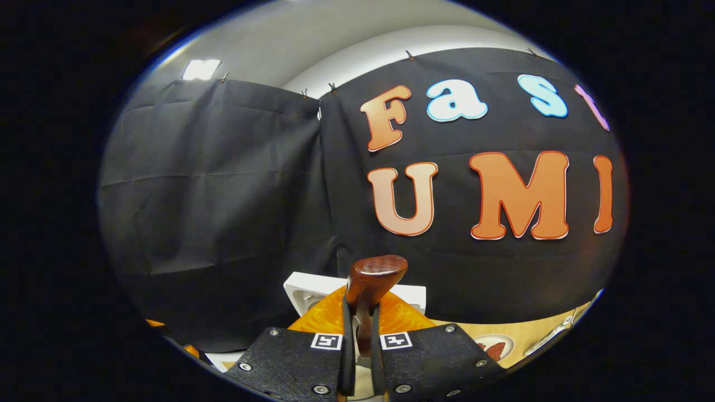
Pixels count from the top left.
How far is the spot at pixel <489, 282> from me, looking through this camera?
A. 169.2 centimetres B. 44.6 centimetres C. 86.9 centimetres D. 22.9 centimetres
B. 44.6 centimetres

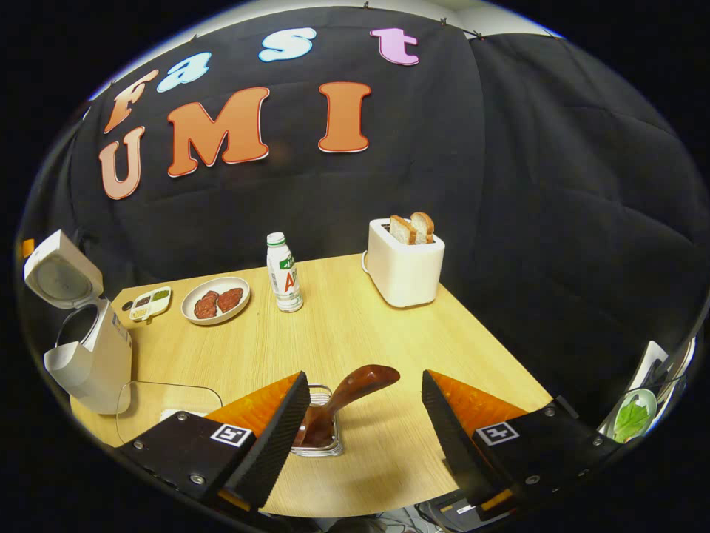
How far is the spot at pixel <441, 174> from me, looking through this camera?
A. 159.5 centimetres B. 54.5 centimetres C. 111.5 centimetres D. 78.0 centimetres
D. 78.0 centimetres

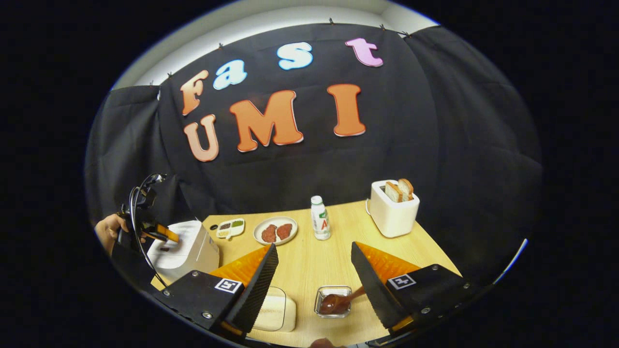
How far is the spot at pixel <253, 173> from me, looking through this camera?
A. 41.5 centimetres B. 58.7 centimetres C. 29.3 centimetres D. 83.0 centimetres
D. 83.0 centimetres

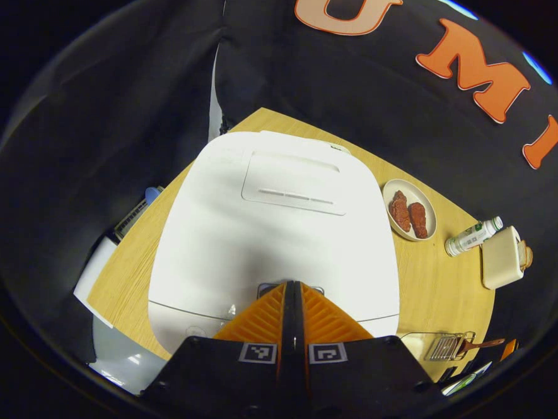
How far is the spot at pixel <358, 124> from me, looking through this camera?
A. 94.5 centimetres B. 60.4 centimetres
B. 60.4 centimetres

